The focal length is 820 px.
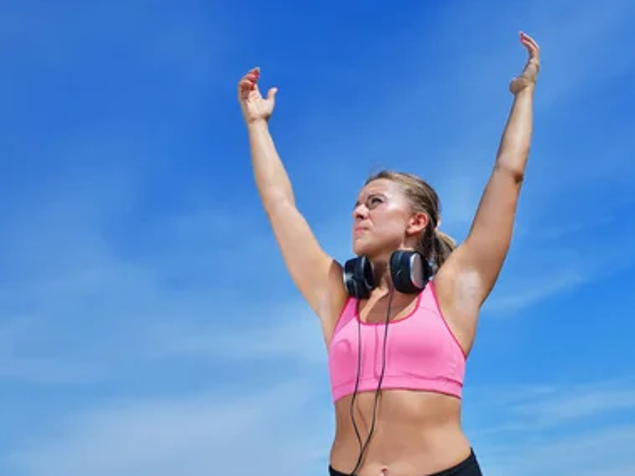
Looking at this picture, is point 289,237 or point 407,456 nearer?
point 407,456

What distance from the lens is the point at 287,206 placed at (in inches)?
158

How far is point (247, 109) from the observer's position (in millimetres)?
4410

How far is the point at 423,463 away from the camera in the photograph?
2.99m

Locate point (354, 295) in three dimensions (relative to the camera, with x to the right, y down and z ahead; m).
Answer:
(0.16, 0.25, 3.51)

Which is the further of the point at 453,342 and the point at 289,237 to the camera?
the point at 289,237

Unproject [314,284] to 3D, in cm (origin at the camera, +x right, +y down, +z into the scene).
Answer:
(-1, 21, 375)

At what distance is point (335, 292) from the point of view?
365 cm

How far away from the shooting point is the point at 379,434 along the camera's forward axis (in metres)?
3.08

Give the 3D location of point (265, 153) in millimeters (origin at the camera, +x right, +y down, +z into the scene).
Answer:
(-264, -433, 4242)

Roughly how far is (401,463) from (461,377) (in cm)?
44

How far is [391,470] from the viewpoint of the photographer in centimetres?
301

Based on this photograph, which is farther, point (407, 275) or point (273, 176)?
point (273, 176)

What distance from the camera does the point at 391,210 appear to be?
3.66 m

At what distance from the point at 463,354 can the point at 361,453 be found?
1.90ft

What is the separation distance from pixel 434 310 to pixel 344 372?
1.46 feet

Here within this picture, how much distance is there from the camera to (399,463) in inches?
119

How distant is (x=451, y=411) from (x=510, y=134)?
1223 mm

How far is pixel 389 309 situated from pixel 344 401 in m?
0.41

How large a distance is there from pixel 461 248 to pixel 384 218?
1.32 ft

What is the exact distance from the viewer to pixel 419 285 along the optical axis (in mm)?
3331
